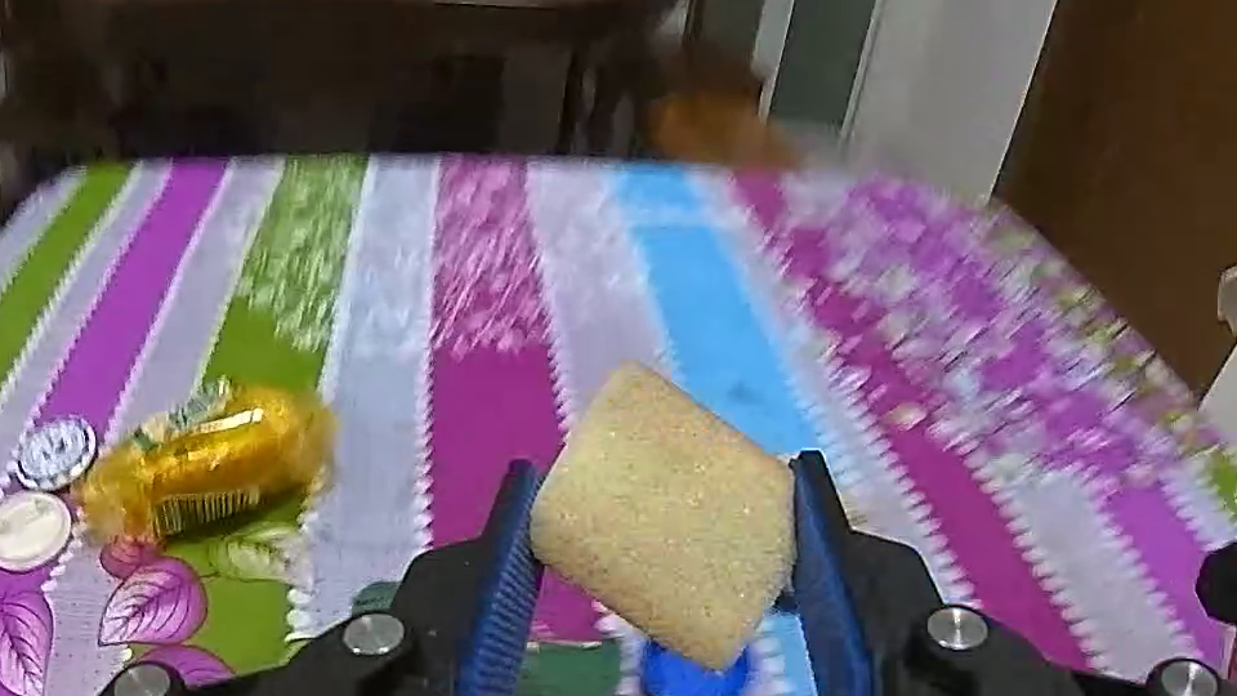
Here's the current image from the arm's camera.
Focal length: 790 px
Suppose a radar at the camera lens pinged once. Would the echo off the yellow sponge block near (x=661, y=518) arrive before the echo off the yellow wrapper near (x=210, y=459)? yes
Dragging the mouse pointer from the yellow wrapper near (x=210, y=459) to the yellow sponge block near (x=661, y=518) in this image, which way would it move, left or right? right
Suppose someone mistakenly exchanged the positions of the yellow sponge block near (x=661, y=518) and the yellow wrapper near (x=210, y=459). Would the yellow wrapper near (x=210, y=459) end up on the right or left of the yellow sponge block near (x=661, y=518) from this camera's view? right
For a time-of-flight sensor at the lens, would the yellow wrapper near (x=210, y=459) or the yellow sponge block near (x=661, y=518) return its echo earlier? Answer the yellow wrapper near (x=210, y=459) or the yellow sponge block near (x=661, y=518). the yellow sponge block
